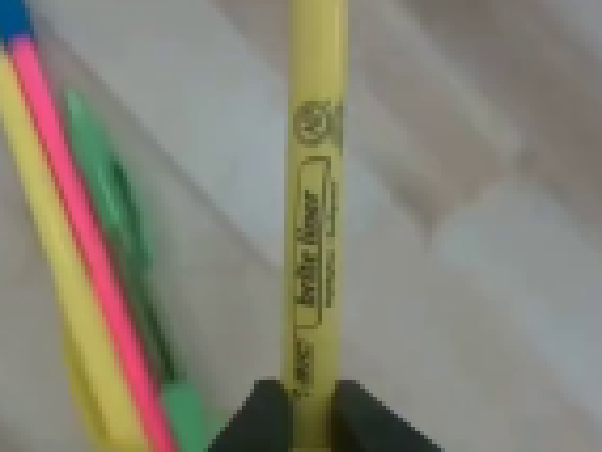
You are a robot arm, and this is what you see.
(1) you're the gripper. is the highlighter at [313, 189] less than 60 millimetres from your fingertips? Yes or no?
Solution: Yes
